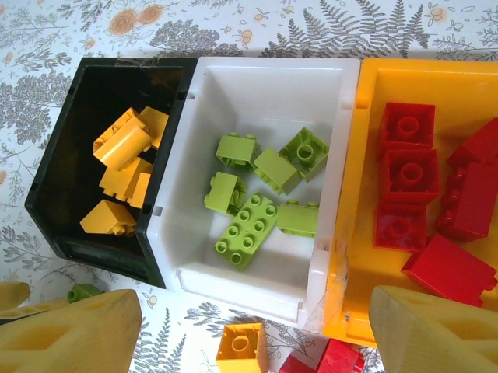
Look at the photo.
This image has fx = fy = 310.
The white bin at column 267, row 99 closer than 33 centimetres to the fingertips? Yes
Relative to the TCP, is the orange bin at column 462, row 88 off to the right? Yes
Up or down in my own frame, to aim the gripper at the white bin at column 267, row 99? Up
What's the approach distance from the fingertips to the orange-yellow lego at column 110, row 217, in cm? Approximately 16.6 centimetres
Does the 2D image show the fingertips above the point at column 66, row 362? Yes
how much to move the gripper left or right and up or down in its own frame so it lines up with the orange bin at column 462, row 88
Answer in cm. Right 13.3 centimetres, up 4.7 centimetres
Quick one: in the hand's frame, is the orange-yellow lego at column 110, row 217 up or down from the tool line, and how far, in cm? Down 6.9 centimetres
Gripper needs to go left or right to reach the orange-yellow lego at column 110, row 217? Left
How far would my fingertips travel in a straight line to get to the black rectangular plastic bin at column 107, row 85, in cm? Approximately 27.5 centimetres
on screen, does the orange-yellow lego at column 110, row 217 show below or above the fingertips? Above
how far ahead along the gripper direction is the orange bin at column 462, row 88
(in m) Approximately 0.126 metres
